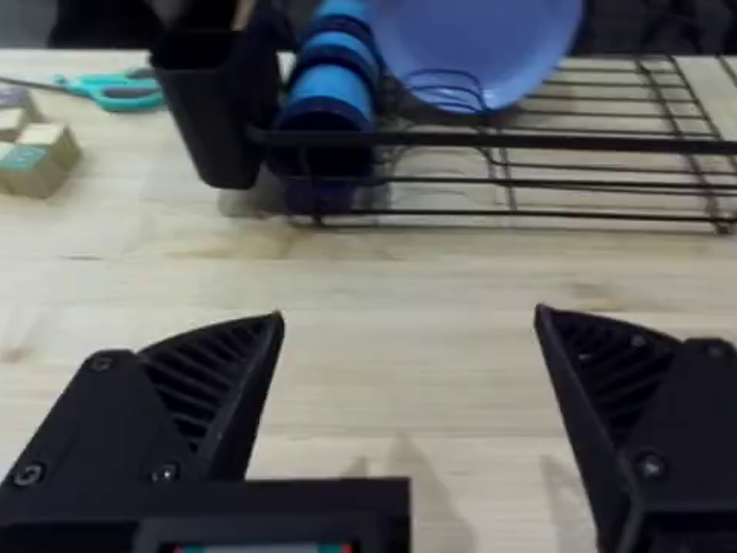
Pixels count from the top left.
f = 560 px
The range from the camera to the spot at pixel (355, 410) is 33.5 cm.
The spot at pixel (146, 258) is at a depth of 42.4 cm.
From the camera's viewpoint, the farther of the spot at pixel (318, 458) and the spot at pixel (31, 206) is the spot at pixel (31, 206).
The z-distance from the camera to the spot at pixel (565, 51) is 47.4 cm.
